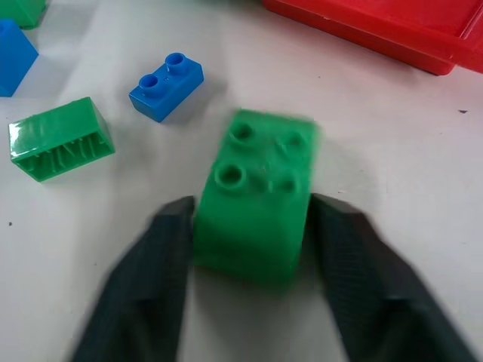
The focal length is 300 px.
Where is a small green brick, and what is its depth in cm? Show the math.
Position in the image: (59, 148)
Endpoints: (47, 111), (69, 170)
Size in the image = √((69 - 47)² + (170 - 111)²) = 63 px
Physical size ≈ 2.5 cm
Depth = focal length · physical size / size in the image = 300 · 2.5 / 63 = 11.9 cm
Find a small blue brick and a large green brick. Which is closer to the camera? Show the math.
Small blue brick: pixel (167, 85), depth ≈ 13.5 cm
Large green brick: pixel (256, 192), depth ≈ 9.0 cm
Compare the depths: 9.0 < 13.5
Answer: large green brick
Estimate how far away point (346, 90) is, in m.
0.138
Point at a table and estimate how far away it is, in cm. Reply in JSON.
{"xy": [423, 136], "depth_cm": 12.2}
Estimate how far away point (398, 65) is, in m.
0.144
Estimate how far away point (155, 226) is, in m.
0.079
